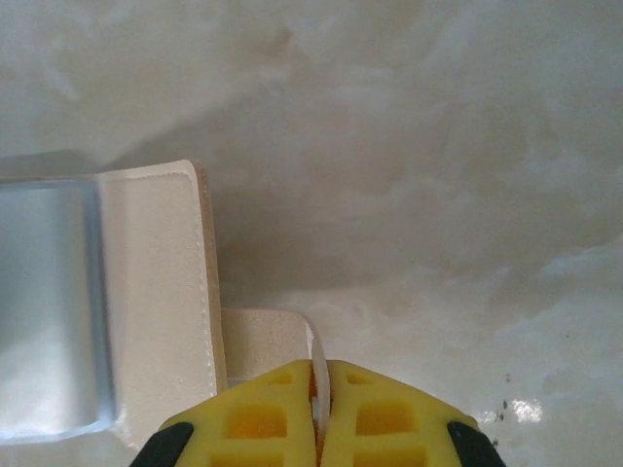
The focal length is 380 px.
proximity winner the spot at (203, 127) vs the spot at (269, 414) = The spot at (269, 414)
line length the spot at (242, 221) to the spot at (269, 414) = 79 mm
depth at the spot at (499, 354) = 124 mm
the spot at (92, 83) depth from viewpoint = 143 mm
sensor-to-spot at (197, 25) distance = 132 mm
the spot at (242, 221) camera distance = 137 mm
